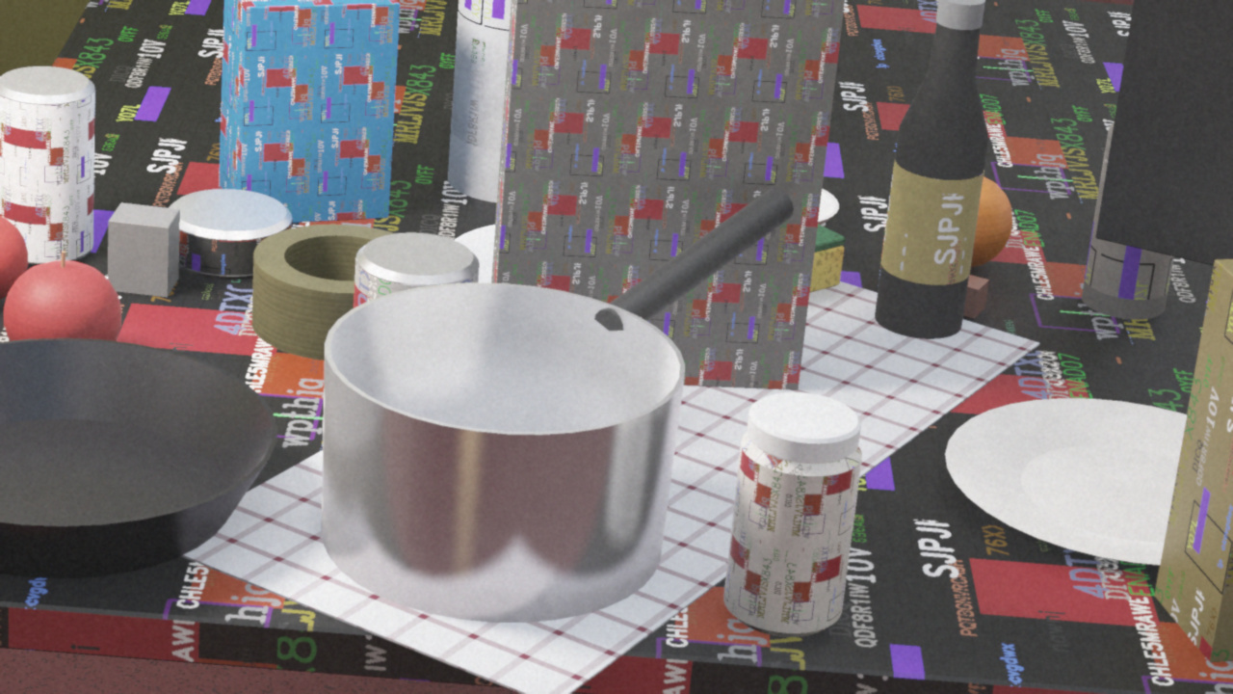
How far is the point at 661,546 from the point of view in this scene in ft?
5.458

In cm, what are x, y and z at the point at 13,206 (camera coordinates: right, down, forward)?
(-40.1, -9.3, 196.1)

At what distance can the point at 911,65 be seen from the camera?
8.294ft

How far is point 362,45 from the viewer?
80.65 inches

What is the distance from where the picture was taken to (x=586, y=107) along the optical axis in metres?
1.805

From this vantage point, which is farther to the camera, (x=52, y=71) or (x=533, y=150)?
(x=52, y=71)

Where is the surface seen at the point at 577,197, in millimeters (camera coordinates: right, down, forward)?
(-24, -93, 1829)

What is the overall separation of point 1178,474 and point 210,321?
2.122ft

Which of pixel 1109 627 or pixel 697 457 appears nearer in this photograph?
pixel 1109 627

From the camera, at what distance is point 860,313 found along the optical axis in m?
2.021

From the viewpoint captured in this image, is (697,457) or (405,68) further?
(405,68)

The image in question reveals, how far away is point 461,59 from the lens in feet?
7.003

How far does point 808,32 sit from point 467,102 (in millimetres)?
410

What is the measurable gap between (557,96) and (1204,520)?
1.551 feet

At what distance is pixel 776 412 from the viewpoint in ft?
5.190

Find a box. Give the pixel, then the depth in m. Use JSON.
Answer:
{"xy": [310, 104], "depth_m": 2.054}

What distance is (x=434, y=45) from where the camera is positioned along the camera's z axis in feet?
8.101

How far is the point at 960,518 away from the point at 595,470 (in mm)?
287

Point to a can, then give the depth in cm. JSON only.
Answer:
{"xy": [48, 160], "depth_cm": 194.5}
